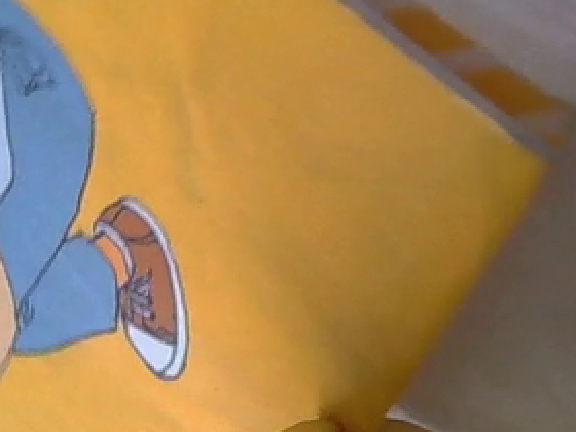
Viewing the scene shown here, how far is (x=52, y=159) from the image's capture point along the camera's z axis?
0.319ft

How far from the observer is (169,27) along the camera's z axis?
0.267 ft

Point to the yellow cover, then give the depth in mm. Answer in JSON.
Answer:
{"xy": [147, 188], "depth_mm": 91}

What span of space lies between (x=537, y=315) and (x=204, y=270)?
3.7cm

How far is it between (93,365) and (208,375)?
0.018 m

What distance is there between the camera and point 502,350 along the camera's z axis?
0.092 meters

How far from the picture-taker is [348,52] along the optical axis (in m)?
0.073

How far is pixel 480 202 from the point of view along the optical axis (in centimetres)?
7.2

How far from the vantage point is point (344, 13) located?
71mm

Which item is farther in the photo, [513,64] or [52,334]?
[52,334]

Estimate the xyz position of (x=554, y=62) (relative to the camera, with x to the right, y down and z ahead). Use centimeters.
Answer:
(2.5, -1.4, 7.3)

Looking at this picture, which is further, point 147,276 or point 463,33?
point 147,276

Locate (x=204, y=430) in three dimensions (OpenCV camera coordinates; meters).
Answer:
(-0.010, 0.026, 0.101)

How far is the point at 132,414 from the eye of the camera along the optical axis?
0.107m

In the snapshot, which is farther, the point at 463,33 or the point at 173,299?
the point at 173,299

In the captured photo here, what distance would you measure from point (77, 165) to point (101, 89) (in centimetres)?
1.1

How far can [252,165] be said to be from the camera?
82 millimetres
